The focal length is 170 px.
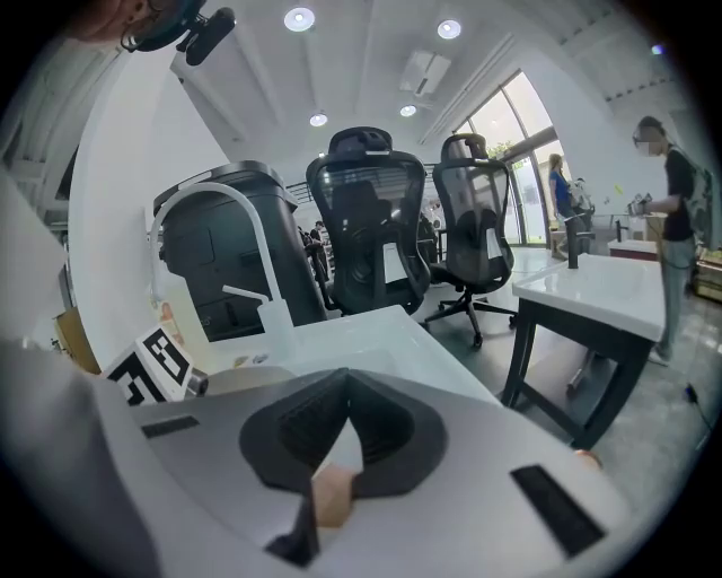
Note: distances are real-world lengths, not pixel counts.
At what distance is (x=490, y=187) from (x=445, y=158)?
0.956 feet

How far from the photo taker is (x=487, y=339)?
2.882 feet

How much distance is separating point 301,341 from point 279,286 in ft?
0.895

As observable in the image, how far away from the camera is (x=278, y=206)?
547 mm

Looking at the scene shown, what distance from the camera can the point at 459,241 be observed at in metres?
0.822

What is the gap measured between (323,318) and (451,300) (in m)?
1.194

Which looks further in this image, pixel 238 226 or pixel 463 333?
pixel 463 333

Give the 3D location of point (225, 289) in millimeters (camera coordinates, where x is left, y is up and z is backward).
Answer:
(229, -4, -262)

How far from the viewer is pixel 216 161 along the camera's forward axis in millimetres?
1722

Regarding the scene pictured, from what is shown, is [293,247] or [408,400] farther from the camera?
[293,247]

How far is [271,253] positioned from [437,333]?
1.073m

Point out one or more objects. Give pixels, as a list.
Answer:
- handle [329, 498]

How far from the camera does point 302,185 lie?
4.625 metres

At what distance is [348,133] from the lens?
0.543m

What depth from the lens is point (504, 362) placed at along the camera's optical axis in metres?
0.679

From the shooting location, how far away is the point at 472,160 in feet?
2.107

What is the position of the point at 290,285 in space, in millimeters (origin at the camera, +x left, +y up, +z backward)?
(220, 8, -569)
